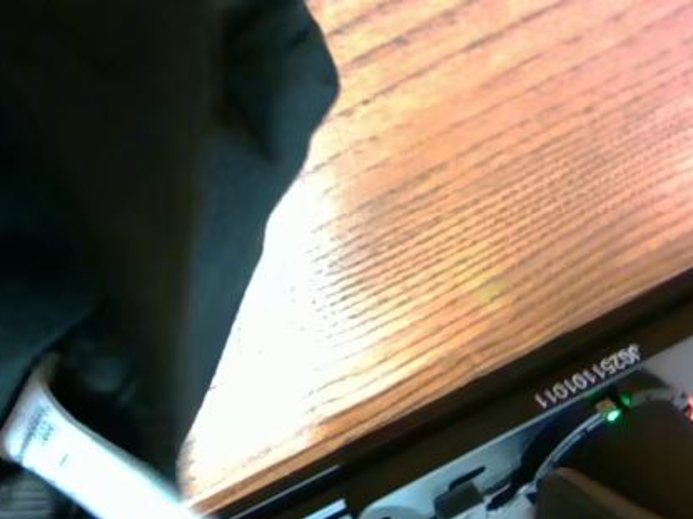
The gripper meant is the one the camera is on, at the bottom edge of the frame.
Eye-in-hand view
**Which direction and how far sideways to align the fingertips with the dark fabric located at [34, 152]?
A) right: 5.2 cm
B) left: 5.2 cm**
B) left: 5.2 cm

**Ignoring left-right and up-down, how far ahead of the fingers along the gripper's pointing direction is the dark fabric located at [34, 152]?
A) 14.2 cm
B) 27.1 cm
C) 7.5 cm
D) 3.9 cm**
D) 3.9 cm

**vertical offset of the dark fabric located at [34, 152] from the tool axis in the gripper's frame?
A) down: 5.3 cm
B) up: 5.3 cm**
B) up: 5.3 cm

